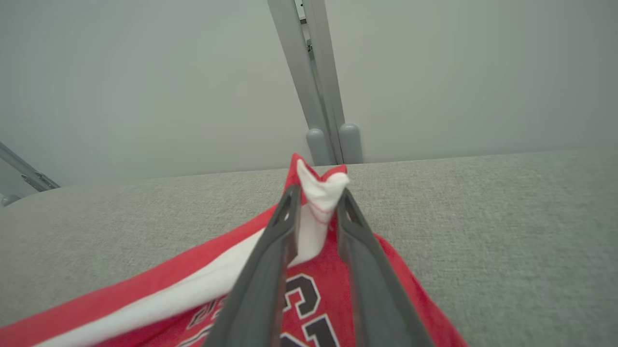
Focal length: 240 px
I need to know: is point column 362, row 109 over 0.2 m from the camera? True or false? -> True.
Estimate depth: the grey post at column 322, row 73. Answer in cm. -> 40.4 cm from the camera.
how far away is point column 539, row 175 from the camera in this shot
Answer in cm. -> That's 15.4 cm.
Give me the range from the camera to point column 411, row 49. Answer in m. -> Maybe 0.357 m.
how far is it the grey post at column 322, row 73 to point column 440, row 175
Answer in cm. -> Just about 29.5 cm.
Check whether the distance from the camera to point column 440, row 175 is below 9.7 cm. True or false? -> False.
